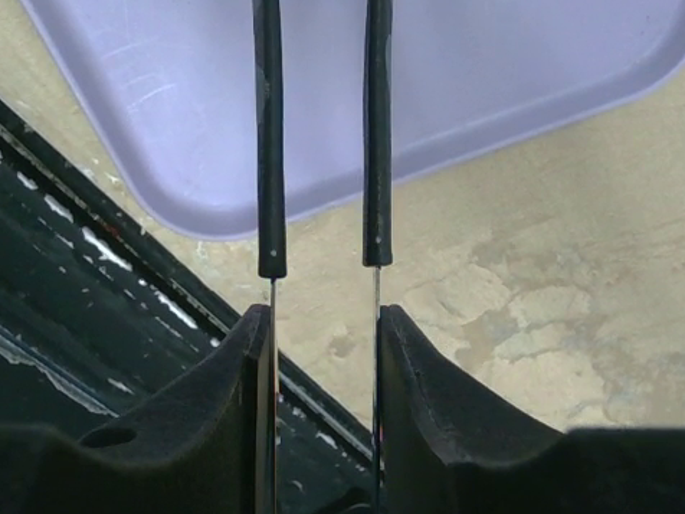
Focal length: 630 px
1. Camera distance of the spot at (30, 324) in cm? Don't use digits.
twenty-six centimetres
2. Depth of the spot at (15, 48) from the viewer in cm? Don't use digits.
twenty centimetres
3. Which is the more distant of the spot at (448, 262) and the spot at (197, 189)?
the spot at (448, 262)
